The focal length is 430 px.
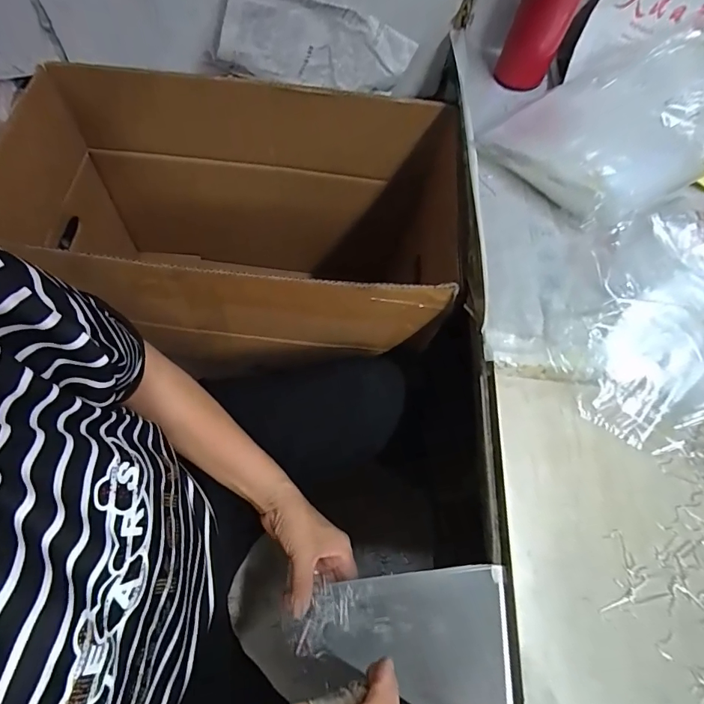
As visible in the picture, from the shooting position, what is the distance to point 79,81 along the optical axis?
0.56 metres

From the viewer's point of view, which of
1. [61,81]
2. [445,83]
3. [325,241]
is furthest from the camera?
[325,241]

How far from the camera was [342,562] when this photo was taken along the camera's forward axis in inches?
17.76

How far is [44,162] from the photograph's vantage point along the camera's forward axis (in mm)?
681

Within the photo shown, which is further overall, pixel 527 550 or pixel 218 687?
pixel 218 687

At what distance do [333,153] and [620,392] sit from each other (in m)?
0.54

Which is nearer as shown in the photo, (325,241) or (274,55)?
(274,55)

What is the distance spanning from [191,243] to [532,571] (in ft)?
2.65

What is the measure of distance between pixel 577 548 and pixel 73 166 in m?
0.89

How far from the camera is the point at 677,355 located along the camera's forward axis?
0.47 metres

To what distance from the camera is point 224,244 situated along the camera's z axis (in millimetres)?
886

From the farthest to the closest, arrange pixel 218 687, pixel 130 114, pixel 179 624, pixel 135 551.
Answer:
pixel 130 114 > pixel 218 687 > pixel 179 624 > pixel 135 551

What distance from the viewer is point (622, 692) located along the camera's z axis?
13.81 inches

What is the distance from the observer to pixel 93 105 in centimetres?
60.3

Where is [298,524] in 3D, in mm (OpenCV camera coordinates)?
(-58, 170, 433)

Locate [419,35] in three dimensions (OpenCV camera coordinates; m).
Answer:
(0.094, -0.484, 0.668)

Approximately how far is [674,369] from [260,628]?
887 millimetres

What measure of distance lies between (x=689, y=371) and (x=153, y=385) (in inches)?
20.32

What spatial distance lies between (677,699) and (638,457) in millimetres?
174

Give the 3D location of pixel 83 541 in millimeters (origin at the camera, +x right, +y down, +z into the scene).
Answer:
(-154, 107, 230)

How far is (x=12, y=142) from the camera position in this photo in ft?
2.10

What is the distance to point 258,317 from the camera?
0.56 metres

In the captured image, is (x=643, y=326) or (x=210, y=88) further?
(x=210, y=88)
